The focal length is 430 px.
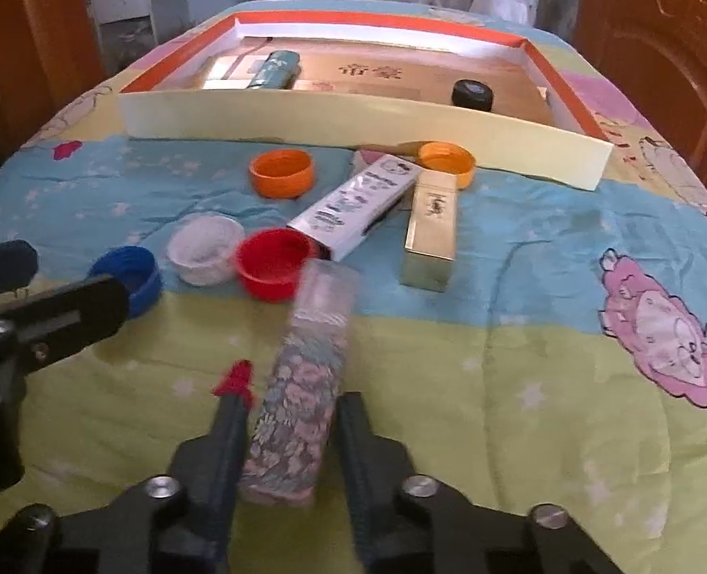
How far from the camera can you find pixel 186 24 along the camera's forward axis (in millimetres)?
1720

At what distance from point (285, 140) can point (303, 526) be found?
199mm

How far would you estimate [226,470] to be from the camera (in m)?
0.083

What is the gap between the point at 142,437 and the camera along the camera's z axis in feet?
0.383

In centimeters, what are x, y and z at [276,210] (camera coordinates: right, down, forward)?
(-3.4, -3.4, 19.0)

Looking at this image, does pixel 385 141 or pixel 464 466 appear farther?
pixel 385 141

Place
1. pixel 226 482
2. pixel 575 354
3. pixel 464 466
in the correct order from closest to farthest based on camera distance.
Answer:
pixel 226 482, pixel 464 466, pixel 575 354

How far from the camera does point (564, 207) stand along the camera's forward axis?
0.687 feet

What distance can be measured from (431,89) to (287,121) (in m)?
0.128

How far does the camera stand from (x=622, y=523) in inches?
4.07

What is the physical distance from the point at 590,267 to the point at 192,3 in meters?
2.208

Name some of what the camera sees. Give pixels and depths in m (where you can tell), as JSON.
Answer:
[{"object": "tray", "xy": [359, 131], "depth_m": 0.225}, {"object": "clear box", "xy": [304, 395]}, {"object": "red cap", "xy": [274, 263], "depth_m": 0.167}, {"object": "white carton", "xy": [359, 201], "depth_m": 0.184}]

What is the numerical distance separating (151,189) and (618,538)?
252 millimetres

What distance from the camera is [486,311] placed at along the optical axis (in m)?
0.159

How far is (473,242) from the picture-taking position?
7.28 inches

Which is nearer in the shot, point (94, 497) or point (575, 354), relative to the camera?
point (94, 497)

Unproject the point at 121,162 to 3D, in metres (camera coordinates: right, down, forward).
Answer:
(-0.134, -0.074, 0.218)

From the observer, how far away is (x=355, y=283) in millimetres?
145
